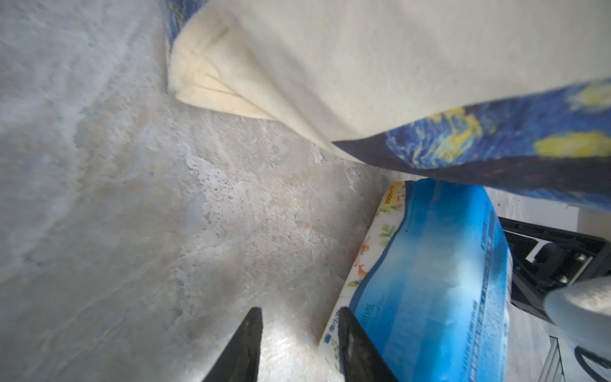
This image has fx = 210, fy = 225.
(1) how much to move the arm left or right and up or down so it lines up with the pack
Round it.
Solution: right by 0.06 m; up by 0.00 m
